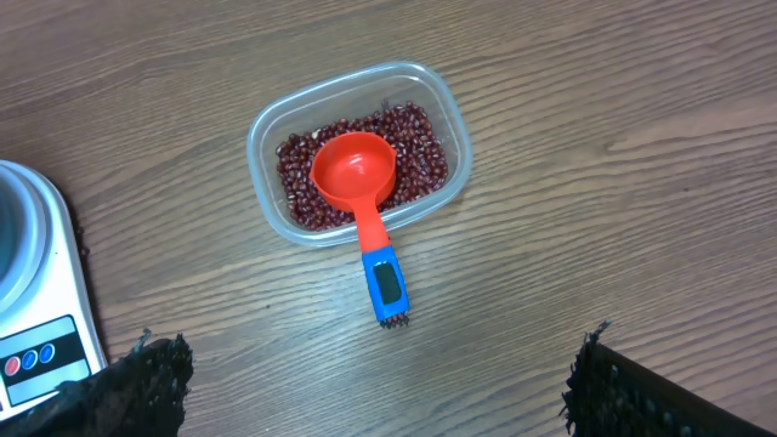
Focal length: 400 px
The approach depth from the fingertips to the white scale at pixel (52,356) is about 169 mm.
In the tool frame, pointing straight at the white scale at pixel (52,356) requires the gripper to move down.
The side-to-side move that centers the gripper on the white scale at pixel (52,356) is 273 mm to the left.
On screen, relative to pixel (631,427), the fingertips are higher.
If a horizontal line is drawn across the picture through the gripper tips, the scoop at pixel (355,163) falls above it.
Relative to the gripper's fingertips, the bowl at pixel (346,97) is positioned 32 mm to the left, 28 mm up and 249 mm forward.
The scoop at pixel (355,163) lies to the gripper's left.
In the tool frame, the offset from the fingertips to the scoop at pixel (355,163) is 26 mm to the left, 23 mm down and 240 mm forward.
